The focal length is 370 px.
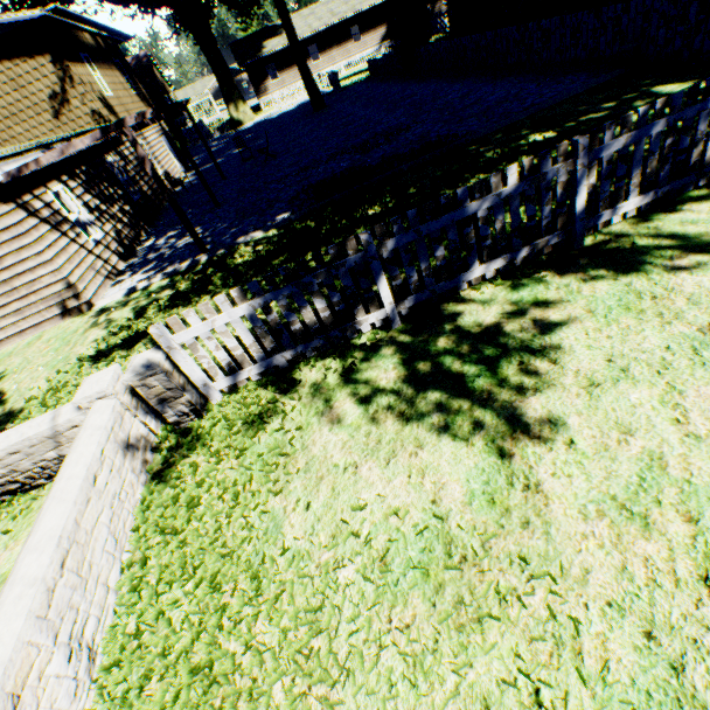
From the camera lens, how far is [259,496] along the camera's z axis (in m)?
3.57

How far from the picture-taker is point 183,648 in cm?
278

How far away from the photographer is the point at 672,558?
2.24m

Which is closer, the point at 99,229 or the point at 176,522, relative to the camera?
the point at 176,522

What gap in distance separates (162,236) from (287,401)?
1143 cm

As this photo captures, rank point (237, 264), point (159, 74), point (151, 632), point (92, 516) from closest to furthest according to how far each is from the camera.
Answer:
point (151, 632), point (92, 516), point (237, 264), point (159, 74)

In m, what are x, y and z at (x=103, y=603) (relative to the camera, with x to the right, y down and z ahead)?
(-2.11, 2.08, 3.15)

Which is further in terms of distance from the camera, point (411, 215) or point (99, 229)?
point (99, 229)

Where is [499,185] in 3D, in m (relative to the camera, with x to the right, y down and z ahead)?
(1.59, -1.87, 4.09)

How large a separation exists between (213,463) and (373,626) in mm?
2371

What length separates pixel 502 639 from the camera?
87.8 inches

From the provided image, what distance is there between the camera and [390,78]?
24285 mm

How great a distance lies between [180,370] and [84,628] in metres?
2.56

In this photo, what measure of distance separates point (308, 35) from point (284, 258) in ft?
150

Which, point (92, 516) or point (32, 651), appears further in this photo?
point (92, 516)

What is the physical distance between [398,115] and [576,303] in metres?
13.9

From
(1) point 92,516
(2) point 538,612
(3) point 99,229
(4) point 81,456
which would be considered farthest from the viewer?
(3) point 99,229

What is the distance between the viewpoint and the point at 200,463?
4.19m

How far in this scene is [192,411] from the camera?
4.65m

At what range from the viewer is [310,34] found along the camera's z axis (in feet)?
127

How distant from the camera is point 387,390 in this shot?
4037mm

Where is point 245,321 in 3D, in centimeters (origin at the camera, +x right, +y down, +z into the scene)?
(-184, -56, 630)

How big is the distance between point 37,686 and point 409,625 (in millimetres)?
2476
